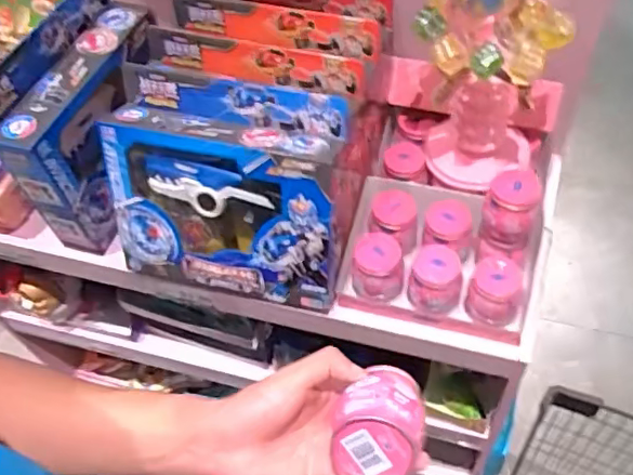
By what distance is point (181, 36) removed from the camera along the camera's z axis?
2.454ft

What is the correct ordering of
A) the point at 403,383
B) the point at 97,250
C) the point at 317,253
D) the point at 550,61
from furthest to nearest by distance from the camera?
the point at 97,250 > the point at 550,61 > the point at 317,253 > the point at 403,383

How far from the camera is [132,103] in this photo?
29.16 inches

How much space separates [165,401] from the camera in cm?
45.8

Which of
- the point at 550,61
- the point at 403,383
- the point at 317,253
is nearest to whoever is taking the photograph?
the point at 403,383

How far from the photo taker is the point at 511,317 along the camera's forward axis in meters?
0.69

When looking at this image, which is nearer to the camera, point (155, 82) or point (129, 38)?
point (155, 82)

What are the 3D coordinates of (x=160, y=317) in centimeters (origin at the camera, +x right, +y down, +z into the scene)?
(-24.0, 12.6, 97.6)

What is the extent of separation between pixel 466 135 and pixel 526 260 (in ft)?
0.56

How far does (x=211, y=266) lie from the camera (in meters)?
0.76

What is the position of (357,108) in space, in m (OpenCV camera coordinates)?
(0.051, -0.154, 0.740)

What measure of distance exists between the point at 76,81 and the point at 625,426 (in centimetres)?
90.4

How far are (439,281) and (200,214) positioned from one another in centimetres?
29.5

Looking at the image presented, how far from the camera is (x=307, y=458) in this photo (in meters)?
0.45

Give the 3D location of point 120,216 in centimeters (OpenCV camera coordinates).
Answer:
(-23.5, -2.4, 77.2)

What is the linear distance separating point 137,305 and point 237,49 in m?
0.44

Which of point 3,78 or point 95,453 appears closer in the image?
point 95,453

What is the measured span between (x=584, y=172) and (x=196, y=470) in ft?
6.17

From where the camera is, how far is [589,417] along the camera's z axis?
3.002ft

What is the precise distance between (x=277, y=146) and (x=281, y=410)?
0.32 meters

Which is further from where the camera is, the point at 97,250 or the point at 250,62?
the point at 97,250

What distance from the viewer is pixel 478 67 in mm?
621

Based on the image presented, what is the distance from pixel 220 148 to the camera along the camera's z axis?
66.8 cm
